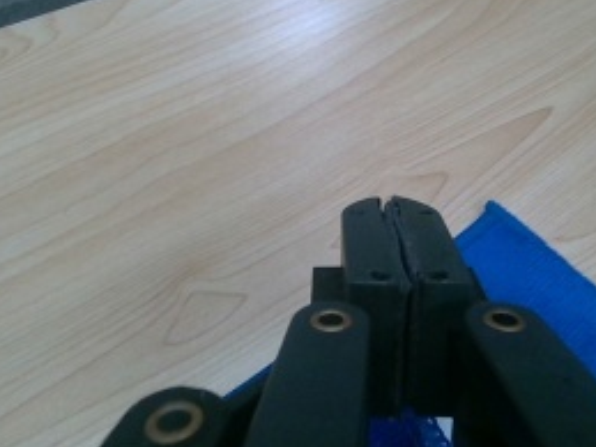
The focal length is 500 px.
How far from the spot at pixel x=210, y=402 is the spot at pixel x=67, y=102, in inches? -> 8.0 in
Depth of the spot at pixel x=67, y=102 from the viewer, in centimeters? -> 22.8 cm
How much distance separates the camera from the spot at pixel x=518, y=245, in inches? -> 7.5 in
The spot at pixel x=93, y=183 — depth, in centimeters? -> 20.6 cm
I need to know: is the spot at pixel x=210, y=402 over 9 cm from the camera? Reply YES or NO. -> NO
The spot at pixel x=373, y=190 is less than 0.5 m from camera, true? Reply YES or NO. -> YES
